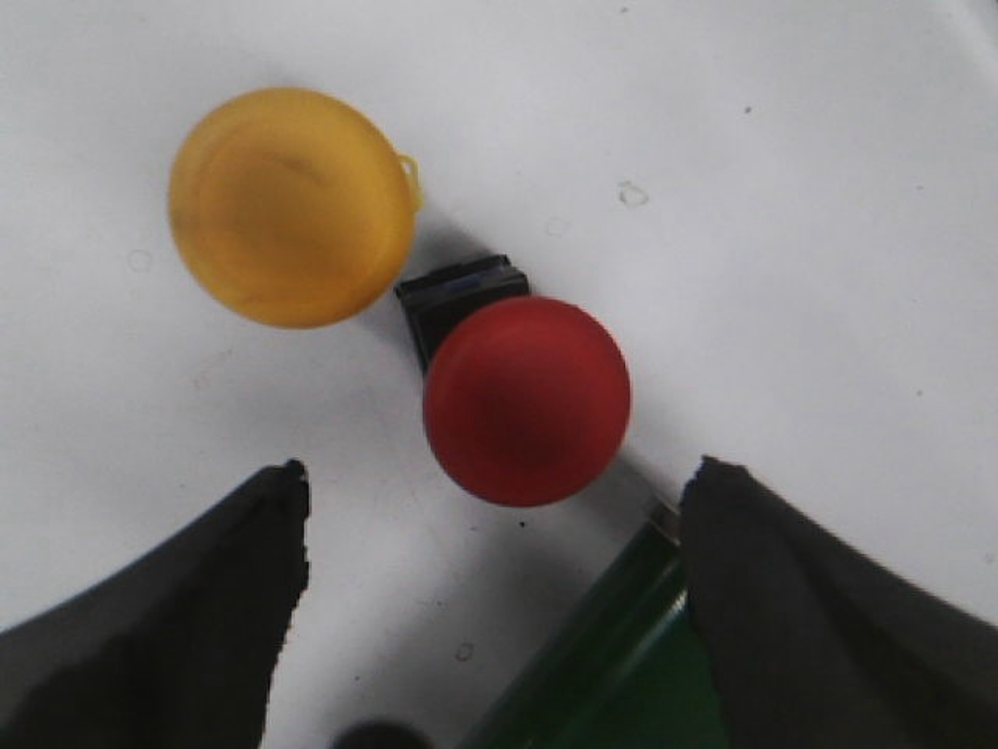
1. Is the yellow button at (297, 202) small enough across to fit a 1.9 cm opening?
no
